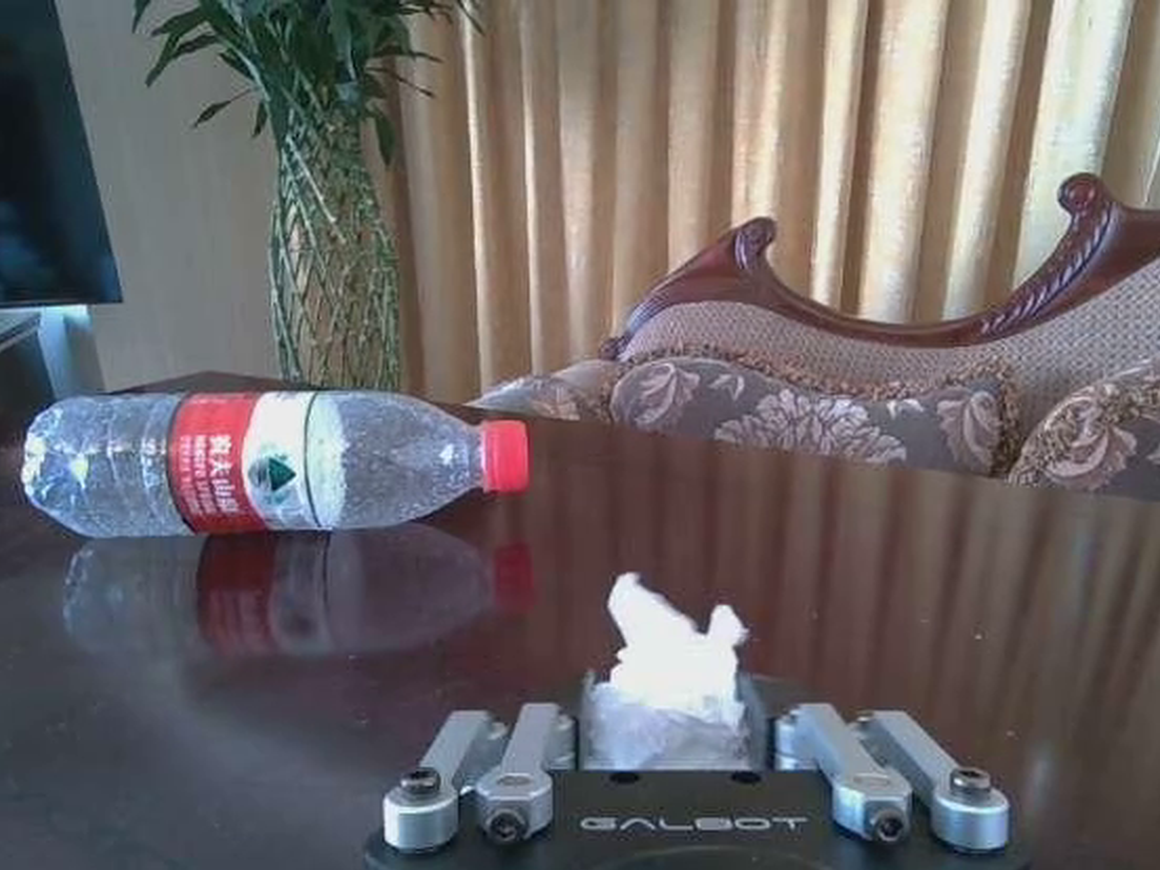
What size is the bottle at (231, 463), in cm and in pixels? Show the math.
Actual size: about 20.3 cm
Edge pixels: (23, 468), (526, 458)
Apparent size = sqrt((526 - 23)^2 + (468 - 458)^2) = 503 px
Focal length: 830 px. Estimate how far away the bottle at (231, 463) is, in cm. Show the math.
Depth = focal length * actual size / apparent size = 830 * 20.3 / 503 = 33.5 cm
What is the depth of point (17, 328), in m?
2.03
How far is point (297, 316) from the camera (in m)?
1.97
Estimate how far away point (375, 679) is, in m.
0.26
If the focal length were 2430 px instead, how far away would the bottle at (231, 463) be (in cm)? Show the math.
Depth = focal length * actual size / apparent size = 2430 * 20.3 / 503 = 98.1 cm
